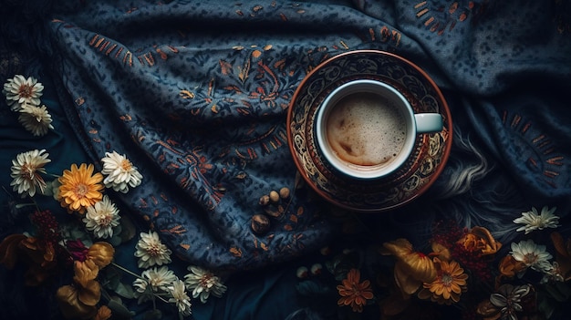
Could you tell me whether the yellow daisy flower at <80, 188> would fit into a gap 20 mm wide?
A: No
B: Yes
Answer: A
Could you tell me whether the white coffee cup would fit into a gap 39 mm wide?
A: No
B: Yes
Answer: A
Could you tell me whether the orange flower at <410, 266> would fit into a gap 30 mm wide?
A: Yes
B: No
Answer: B
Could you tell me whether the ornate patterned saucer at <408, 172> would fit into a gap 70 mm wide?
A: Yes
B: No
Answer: B
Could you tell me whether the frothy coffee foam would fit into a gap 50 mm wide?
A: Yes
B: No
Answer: B
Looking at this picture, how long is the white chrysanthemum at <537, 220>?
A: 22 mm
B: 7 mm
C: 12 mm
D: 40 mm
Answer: D
